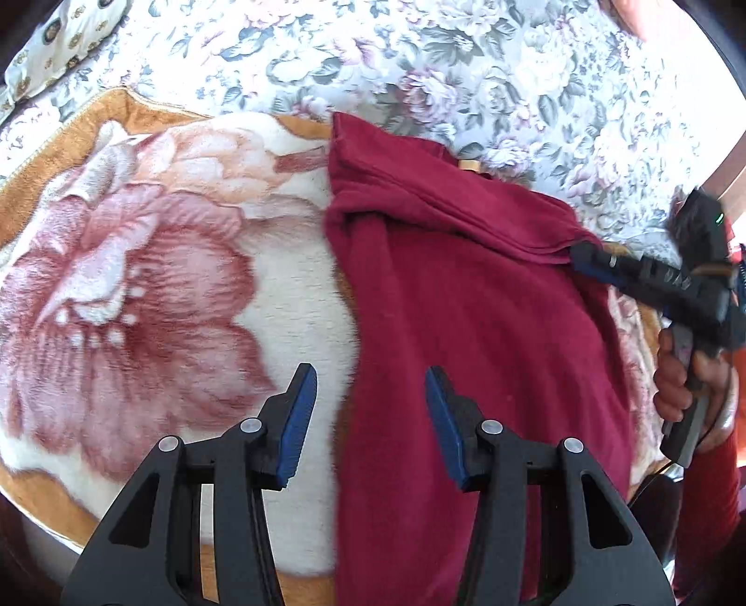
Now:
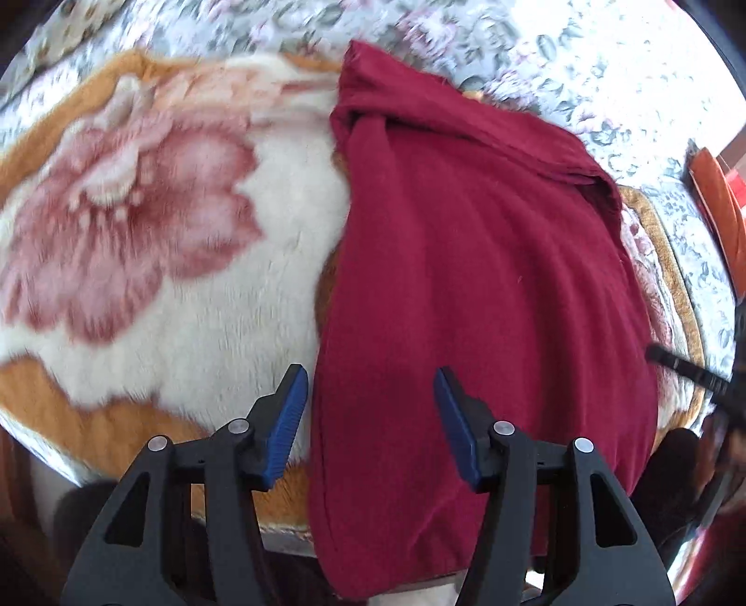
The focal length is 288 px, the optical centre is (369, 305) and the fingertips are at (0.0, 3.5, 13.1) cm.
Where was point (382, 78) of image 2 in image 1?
[375, 164]
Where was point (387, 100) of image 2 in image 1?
[383, 195]
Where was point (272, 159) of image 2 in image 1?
[271, 274]
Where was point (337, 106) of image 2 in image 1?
[331, 206]
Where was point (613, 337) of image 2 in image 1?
[591, 429]
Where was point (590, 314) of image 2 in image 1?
[571, 417]
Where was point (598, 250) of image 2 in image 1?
[581, 337]
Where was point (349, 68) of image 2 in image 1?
[338, 153]
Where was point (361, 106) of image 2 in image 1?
[356, 207]
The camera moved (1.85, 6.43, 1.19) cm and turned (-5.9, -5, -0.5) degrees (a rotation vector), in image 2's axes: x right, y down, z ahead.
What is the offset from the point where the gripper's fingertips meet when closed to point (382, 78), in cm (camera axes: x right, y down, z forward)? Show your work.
Match in image 1: (375, 164)
Lens distortion: too large to triangulate
Depth by eye ≈ 20.6 cm
Right of the camera ≈ 1.2 cm
Down from the camera ≈ -21.0 cm
From the fingertips = (right, down, depth) - fingertips = (1.2, -21.0, 20.6) - (0.0, 3.5, 13.1) = (1.2, -24.5, 7.5) cm
Between the fingers? no
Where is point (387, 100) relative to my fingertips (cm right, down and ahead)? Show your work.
Match in image 1: (383, 195)
Lens distortion: too large to triangulate
Depth by eye ≈ 19.9 cm
Right of the camera ≈ 1.5 cm
Down from the camera ≈ -17.4 cm
From the fingertips = (right, down, depth) - fingertips = (1.5, -17.4, 19.9) - (0.0, 3.5, 13.1) = (1.5, -20.9, 6.8) cm
Between the fingers? no
